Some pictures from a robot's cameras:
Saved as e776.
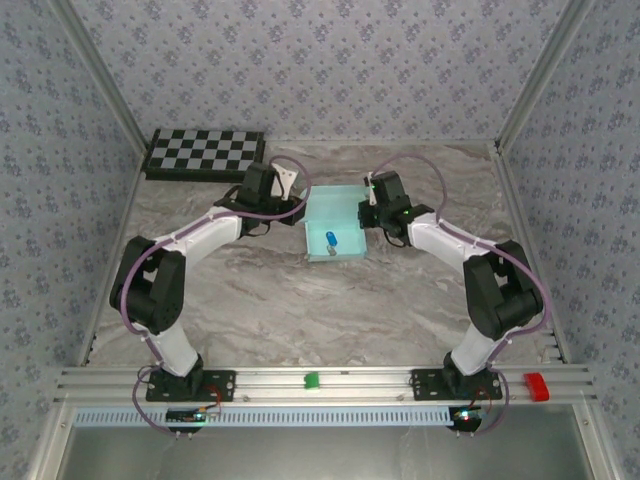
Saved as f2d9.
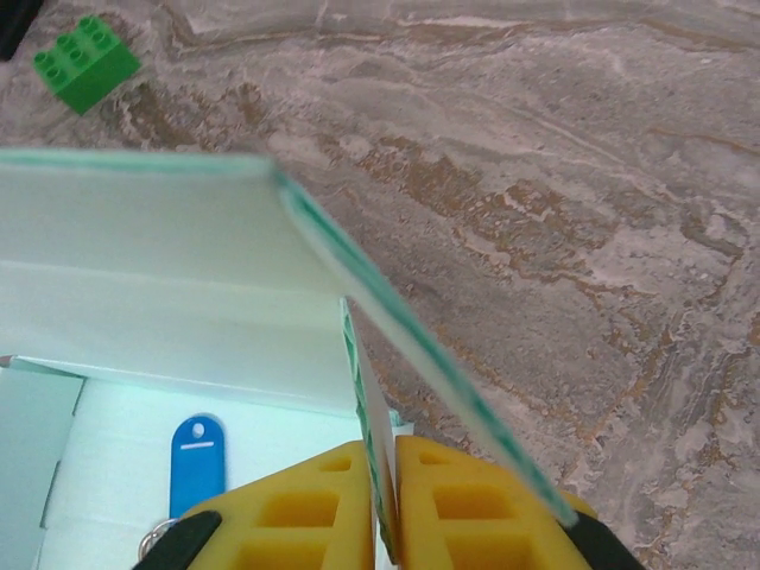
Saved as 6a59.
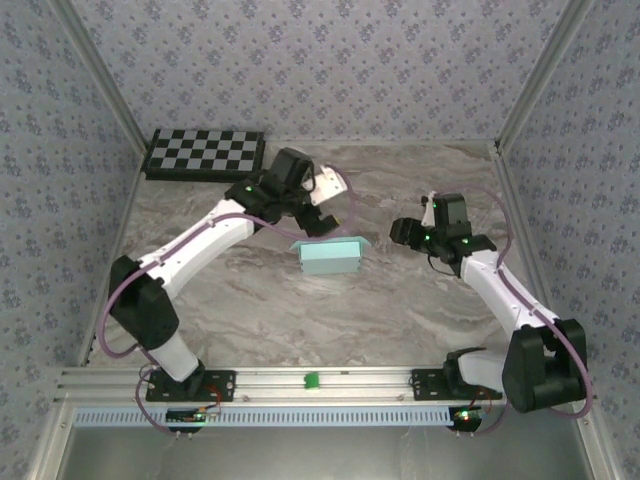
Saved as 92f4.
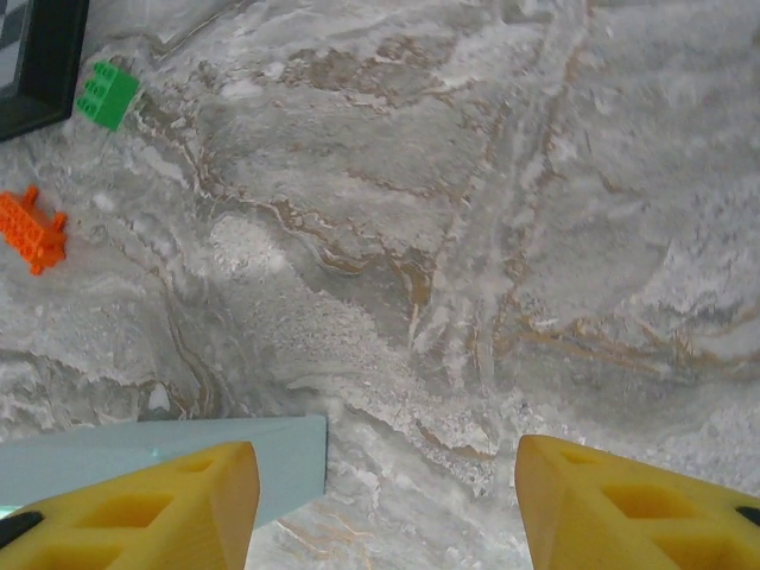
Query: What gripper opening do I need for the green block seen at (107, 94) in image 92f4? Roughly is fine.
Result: 38 millimetres.
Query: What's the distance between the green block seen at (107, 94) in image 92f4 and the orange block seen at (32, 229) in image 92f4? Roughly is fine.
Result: 131 millimetres.
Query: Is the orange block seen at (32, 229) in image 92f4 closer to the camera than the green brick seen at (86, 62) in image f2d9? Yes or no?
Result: No.
